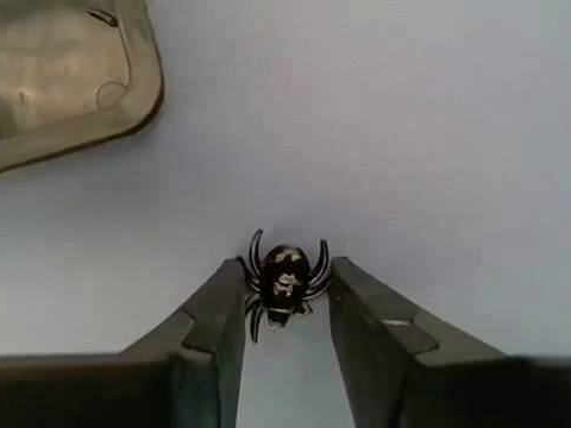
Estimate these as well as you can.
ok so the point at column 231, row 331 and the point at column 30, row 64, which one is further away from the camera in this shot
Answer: the point at column 30, row 64
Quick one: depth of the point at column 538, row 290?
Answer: around 4.3 in
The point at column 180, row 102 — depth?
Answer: around 4.2 in
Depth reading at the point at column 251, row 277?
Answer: around 4.2 in
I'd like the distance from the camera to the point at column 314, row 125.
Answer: around 4.2 in
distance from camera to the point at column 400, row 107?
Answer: around 4.3 in
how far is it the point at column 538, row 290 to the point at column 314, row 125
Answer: around 3.0 in
